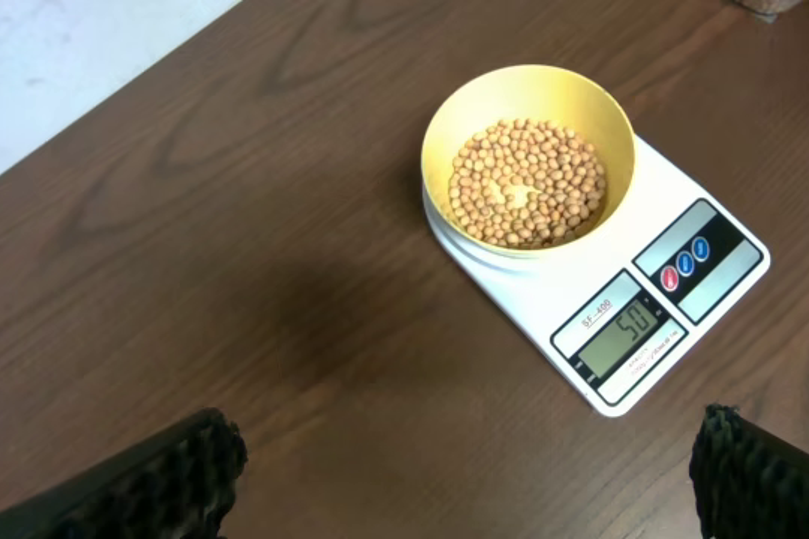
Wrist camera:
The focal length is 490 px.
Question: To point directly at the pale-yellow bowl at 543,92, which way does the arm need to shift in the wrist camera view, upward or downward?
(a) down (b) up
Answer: (b) up

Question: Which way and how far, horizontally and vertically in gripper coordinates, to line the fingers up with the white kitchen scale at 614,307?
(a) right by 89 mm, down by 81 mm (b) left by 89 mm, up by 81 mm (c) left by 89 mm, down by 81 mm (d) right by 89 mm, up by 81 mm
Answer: (a) right by 89 mm, down by 81 mm

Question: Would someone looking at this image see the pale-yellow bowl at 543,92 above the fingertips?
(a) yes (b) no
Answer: (a) yes

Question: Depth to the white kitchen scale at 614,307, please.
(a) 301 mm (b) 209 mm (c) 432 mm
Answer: (a) 301 mm

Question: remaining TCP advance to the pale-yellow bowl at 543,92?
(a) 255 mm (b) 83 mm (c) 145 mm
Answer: (a) 255 mm

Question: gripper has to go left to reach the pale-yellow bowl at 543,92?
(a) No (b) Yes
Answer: (a) No

